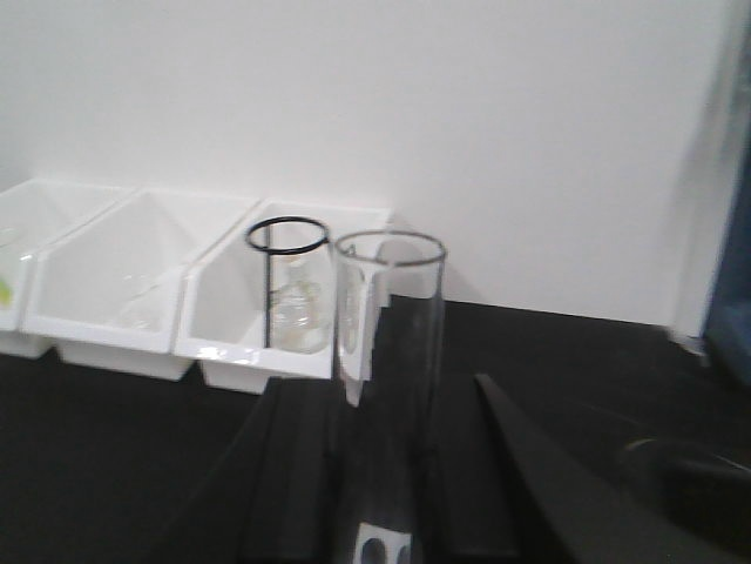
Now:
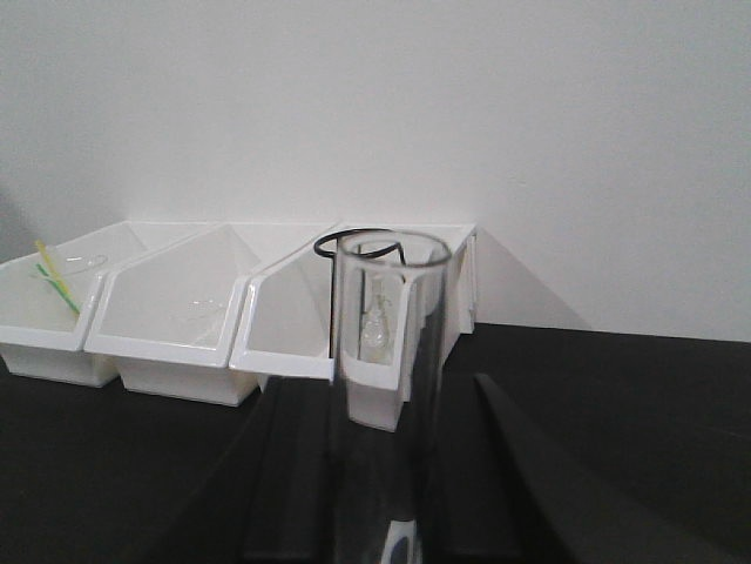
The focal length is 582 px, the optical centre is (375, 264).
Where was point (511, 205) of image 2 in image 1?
[425, 194]
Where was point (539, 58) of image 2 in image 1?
[456, 68]
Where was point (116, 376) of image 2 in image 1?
[51, 348]
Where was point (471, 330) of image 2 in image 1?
[388, 304]
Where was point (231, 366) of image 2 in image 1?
[175, 351]
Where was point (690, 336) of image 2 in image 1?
[563, 310]
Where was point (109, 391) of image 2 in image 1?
[46, 363]
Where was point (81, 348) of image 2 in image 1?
[20, 328]
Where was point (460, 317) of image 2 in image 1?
[380, 294]
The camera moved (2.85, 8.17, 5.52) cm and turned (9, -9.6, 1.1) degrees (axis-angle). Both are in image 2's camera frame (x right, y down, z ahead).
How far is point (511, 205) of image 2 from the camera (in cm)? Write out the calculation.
Same point in image 1: (425, 194)
Lens distortion: small
Without the rotation = (425, 194) rotated by (-9, 9.6, -1.1) degrees = (525, 283)
Parallax in y = 283 - 205 = 78 px
Pixels from centre = 283 - 264 = 19 px
Depth = (focal length * move down - pixels from centre * move ahead) / parallax = (582 * 8.17 - 19 * 5.52) / 78 = (4754.94 - 104.88) / 78 = 4650.06 / 78 = 59.6 cm
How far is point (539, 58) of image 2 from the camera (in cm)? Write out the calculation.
Same point in image 1: (456, 68)
Lens distortion: small
Without the rotation = (456, 68) rotated by (-9, 9.6, -1.1) degrees = (551, 158)
Parallax in y = 158 - 58 = 100 px
Pixels from centre = 158 - 264 = -106 px
Depth = (focal length * move down - pixels from centre * move ahead) / parallax = (582 * 8.17 - (-106) * 5.52) / 100 = (4754.94 - (-585.12)) / 100 = 5340.06 / 100 = 53.4 cm
